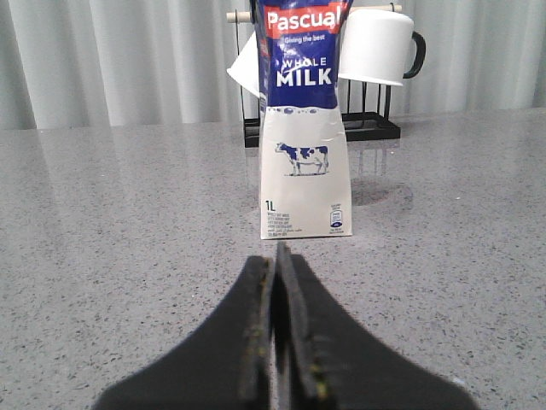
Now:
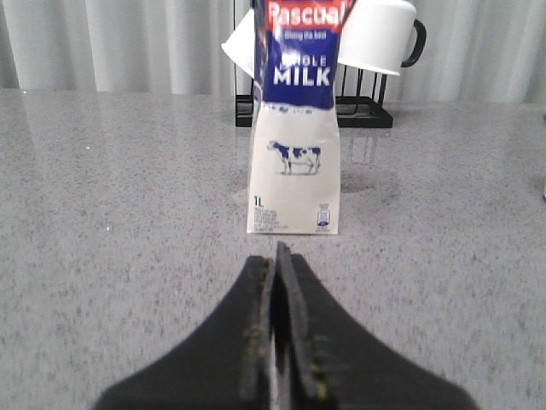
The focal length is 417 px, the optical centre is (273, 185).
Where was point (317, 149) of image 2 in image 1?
[324, 148]
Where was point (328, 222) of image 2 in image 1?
[341, 223]
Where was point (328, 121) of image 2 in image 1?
[333, 120]
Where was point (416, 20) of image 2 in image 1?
[415, 33]
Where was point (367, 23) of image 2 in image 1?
[366, 37]
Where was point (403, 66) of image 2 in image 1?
[405, 77]
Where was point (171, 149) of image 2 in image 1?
[184, 170]
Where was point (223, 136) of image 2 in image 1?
[233, 156]
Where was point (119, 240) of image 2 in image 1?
[135, 253]
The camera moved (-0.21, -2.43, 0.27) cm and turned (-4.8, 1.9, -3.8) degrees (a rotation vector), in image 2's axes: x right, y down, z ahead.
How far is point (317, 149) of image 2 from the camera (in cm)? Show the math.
In image 1: (324, 148)
Lens distortion: small
With the camera's turn undone = (324, 148) rotated by (4.8, -1.9, 3.8) degrees = (314, 116)
Parallax in y = 116 − 149 = -33 px
Pixels from centre = 116 − 185 = -69 px
Depth = (focal length × move down − pixels from centre × move ahead) ÷ parallax = (417 × (-2.43) − (-69) × 0.27) ÷ (-33) = (-1013.31 − (-18.63)) ÷ (-33) = -994.68 ÷ (-33) = 30.1 cm
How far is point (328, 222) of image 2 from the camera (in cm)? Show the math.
In image 1: (341, 223)
Lens distortion: small
With the camera's turn undone = (341, 223) rotated by (4.8, -1.9, 3.8) degrees = (325, 192)
Parallax in y = 192 − 222 = -30 px
Pixels from centre = 192 − 185 = 7 px
Depth = (focal length × move down − pixels from centre × move ahead) ÷ parallax = (417 × (-2.43) − 7 × 0.27) ÷ (-30) = (-1013.31 − 1.89) ÷ (-30) = -1015.2 ÷ (-30) = 33.8 cm
